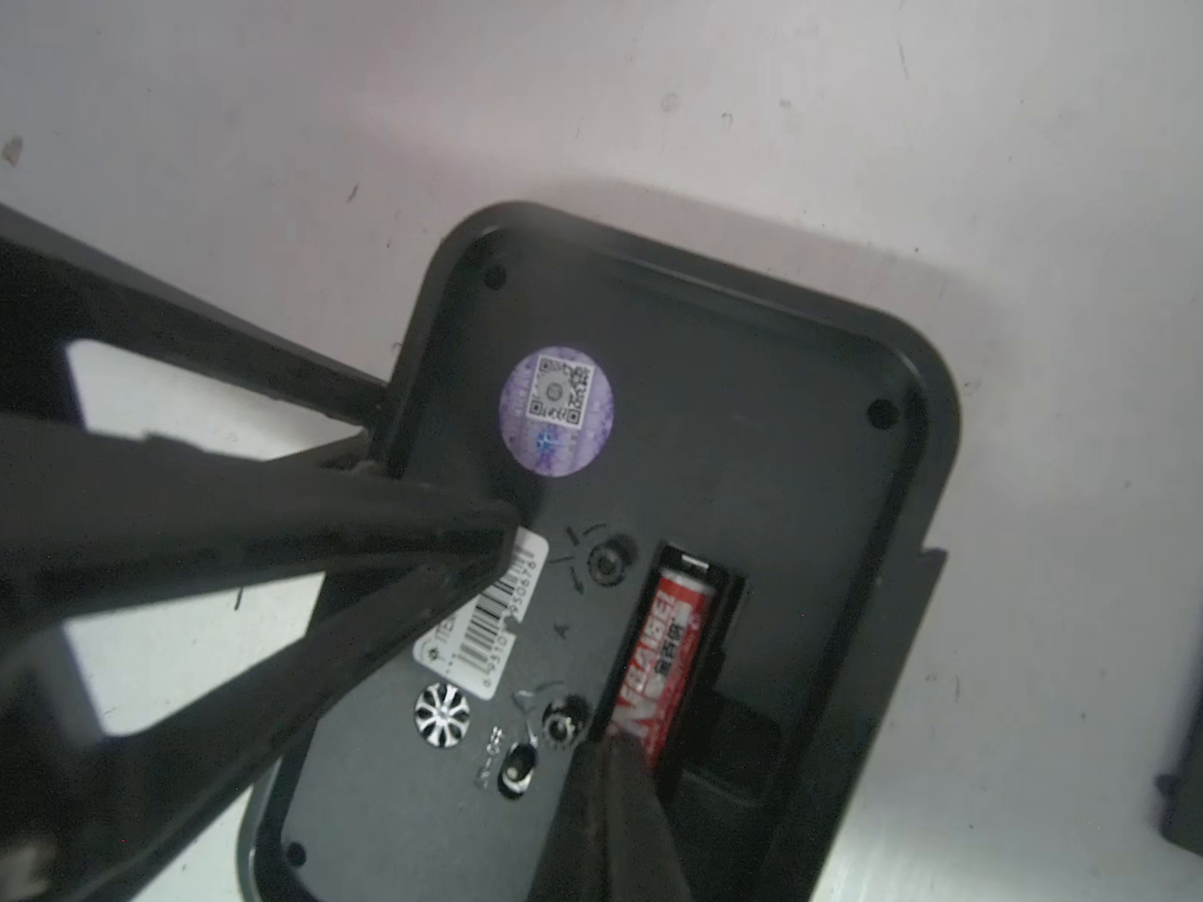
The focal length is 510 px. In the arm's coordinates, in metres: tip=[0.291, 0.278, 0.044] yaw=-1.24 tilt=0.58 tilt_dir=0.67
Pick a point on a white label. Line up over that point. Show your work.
White label: at (495, 628)
Going straight down, the gripper lands at: (568, 733)
Gap right in the picture ≈ -0.016 m
Gap up in the picture ≈ 0.018 m
Picture right, in the arm's axes = (cos(yaw), sin(yaw)) = (cos(-1.24), sin(-1.24)) = (0.325, -0.946)
Picture up, in the arm's axes = (-sin(yaw), cos(yaw)) = (0.946, 0.325)
Move = gap right × picture right + gap up × picture up = -0.016 × (0.325, -0.946) + 0.018 × (0.946, 0.325) = (0.012, 0.021) m
Target = tip + move = (0.291, 0.278) + (0.012, 0.021) = (0.303, 0.299) m
Length of the move = √(0.012² + 0.021²) = 0.024 m
Lined up to begin with (within 0.02 m)? 0.024 ≥ 0.02, so no
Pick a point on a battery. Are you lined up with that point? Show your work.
Battery: at (665, 655)
Going straight down, the gripper lands at: (568, 733)
Gap right in the picture ≈ 0.020 m
Gap up in the picture ≈ 0.016 m
Picture right, in the arm's axes = (cos(yaw), sin(yaw)) = (cos(-1.24), sin(-1.24)) = (0.325, -0.946)
Picture up, in the arm's axes = (-sin(yaw), cos(yaw)) = (0.946, 0.325)
Move = gap right × picture right + gap up × picture up = 0.020 × (0.325, -0.946) + 0.016 × (0.946, 0.325) = (0.022, -0.014) m
Target = tip + move = (0.291, 0.278) + (0.022, -0.014) = (0.313, 0.264) m
Length of the move = √(0.022² + (-0.014)²) = 0.026 m
Lined up (within 0.02 m)? 0.026 ≥ 0.02, so no
